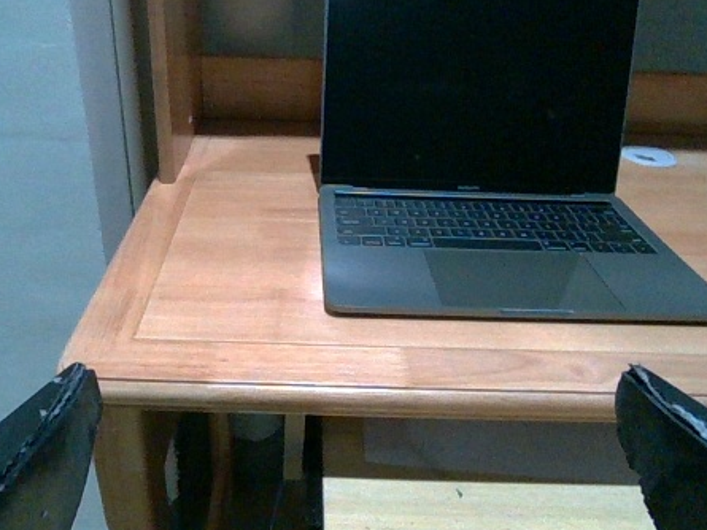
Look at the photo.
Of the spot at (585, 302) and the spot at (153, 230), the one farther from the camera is the spot at (153, 230).
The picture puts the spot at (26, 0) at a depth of 513 millimetres.
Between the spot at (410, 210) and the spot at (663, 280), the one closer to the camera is the spot at (663, 280).
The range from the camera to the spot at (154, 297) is 435 millimetres.
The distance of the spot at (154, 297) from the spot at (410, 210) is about 241 millimetres.
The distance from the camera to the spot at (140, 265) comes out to 471 millimetres.
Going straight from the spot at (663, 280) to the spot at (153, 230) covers 403 millimetres.
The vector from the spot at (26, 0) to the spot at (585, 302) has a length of 509 millimetres.
